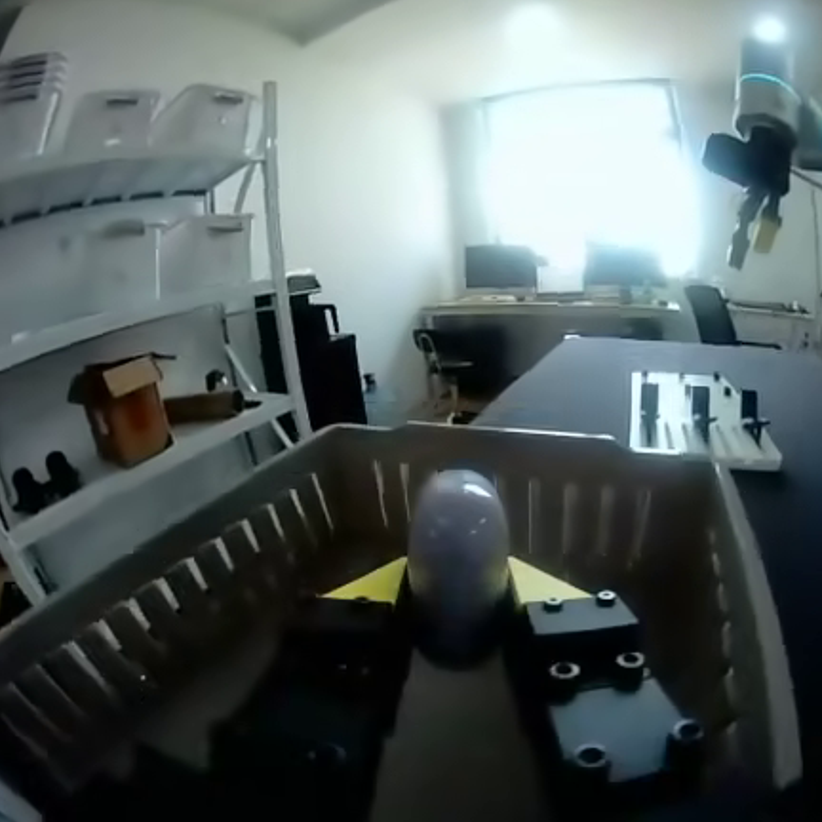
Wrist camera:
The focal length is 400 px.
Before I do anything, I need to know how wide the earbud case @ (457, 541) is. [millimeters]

Approximately 25 mm

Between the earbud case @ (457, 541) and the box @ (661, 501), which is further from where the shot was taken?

The box

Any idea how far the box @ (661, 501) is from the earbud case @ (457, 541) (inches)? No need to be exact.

Approximately 6 in

